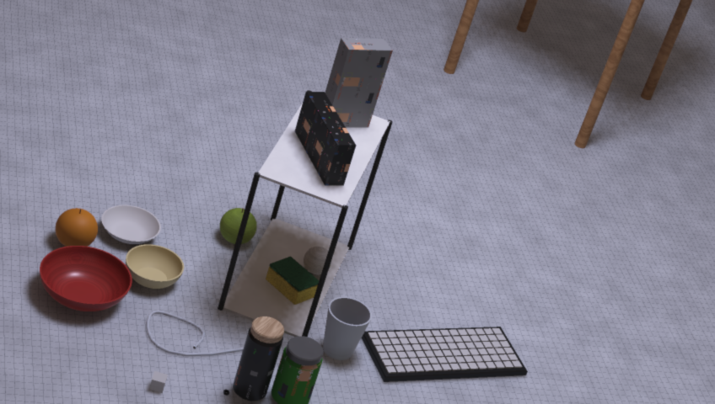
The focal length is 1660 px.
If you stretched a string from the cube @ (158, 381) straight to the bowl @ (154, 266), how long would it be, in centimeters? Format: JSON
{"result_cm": 34}
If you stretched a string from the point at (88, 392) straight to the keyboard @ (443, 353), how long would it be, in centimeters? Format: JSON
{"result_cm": 69}
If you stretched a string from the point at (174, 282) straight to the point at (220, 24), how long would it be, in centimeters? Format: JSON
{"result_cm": 106}
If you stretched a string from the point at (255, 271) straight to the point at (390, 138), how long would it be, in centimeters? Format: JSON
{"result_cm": 67}
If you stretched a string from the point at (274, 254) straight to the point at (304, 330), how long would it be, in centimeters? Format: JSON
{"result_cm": 25}
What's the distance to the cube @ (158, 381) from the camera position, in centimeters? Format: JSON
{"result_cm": 285}
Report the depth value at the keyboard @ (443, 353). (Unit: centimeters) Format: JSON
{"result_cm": 314}
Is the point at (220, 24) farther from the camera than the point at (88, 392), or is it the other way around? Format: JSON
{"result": "point at (220, 24)"}
